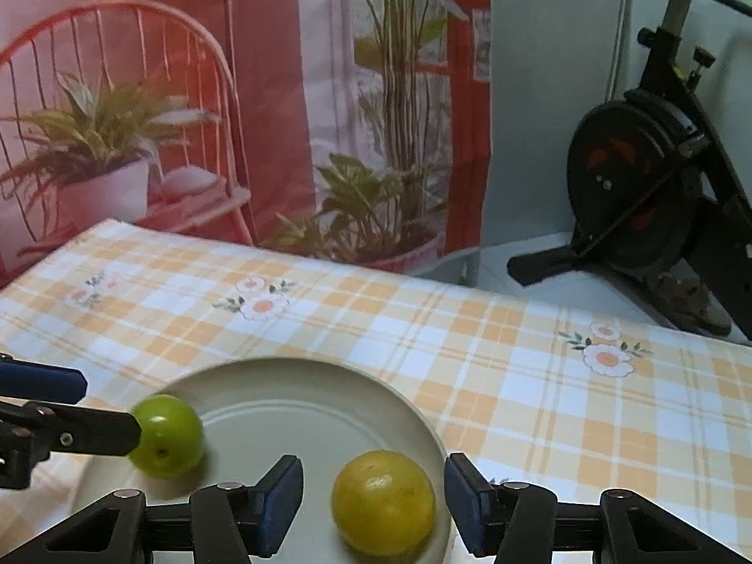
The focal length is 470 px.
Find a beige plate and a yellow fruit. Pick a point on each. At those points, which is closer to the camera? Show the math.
Beige plate: at (331, 379), depth: about 27.1 cm
Yellow fruit: at (383, 503), depth: about 18.7 cm
Depths: 18.7 < 27.1
Closer to the camera: yellow fruit
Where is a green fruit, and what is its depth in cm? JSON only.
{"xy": [167, 434], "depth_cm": 22.0}
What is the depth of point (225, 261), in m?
0.436
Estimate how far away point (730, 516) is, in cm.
19.7
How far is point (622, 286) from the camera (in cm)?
121.6
